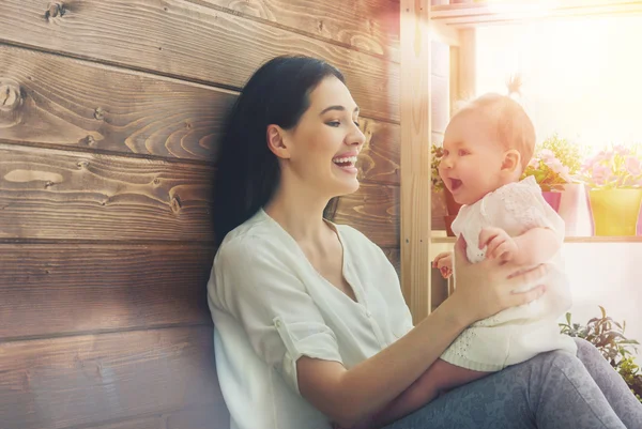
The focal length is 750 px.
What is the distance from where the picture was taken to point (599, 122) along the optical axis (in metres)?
2.56

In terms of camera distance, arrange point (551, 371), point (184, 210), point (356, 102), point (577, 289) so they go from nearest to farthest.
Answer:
1. point (551, 371)
2. point (184, 210)
3. point (356, 102)
4. point (577, 289)

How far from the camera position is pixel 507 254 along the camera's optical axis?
1.40 m

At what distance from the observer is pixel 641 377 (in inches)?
86.9

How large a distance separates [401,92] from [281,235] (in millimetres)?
760

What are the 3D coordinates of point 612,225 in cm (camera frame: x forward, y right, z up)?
(207, 81, -3)

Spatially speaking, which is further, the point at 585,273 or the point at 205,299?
the point at 585,273

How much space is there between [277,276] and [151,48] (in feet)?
1.68

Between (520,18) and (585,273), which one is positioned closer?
(520,18)

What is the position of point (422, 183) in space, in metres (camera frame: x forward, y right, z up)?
(2.11, 0.29, 0.09)

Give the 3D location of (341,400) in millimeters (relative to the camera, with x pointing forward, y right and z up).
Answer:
(1393, 39, -347)

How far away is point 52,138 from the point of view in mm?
1306

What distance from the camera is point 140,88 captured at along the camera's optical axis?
1.45 m

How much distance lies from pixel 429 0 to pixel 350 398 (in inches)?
48.1

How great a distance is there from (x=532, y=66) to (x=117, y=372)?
1.82 metres

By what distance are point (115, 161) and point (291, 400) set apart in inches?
23.1

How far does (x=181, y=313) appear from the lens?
1.53 metres

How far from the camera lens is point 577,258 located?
2617mm

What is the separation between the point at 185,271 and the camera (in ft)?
5.06

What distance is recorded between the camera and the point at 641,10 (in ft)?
6.73

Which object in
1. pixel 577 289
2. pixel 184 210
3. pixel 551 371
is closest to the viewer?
pixel 551 371

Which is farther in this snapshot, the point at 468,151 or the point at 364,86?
the point at 364,86

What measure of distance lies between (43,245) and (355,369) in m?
0.61
